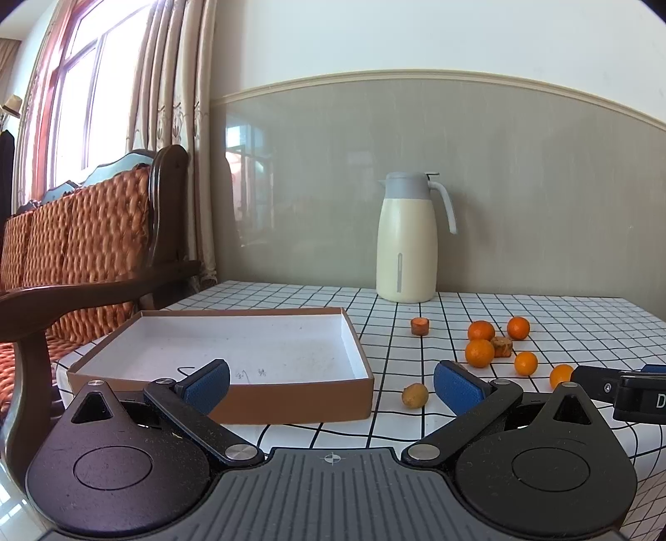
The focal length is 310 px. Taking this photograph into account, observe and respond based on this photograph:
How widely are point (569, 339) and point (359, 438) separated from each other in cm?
41.0

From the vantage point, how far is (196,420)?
7.1cm

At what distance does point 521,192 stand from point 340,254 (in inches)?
19.46

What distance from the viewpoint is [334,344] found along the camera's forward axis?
44.3 centimetres

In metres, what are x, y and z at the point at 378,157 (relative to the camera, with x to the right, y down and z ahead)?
(0.111, -0.321, 0.715)

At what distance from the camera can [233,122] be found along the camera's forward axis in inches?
30.84

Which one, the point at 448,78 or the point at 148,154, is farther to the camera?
the point at 148,154

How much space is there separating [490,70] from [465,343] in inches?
27.63

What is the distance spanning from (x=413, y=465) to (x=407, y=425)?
0.765 feet

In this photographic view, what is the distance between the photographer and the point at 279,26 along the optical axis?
0.695m

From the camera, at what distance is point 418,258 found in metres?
0.611

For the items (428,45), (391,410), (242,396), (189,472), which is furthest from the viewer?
(428,45)

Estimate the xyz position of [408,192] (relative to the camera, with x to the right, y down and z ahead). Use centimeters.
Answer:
(15.1, -19.1, 59.3)

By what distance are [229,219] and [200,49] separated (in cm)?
57.2

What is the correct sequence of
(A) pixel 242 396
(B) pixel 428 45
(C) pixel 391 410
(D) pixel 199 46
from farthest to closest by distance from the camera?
1. (D) pixel 199 46
2. (B) pixel 428 45
3. (C) pixel 391 410
4. (A) pixel 242 396

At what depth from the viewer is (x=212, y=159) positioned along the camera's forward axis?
82.3 cm

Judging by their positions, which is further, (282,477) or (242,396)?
(242,396)

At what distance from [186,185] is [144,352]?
569mm

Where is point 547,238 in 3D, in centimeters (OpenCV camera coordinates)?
(54.4, -12.5, 64.5)

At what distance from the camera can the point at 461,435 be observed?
2.57 inches

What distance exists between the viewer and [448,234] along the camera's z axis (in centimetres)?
71.3

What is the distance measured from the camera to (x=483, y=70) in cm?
59.2

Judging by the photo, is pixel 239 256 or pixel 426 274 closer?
pixel 426 274
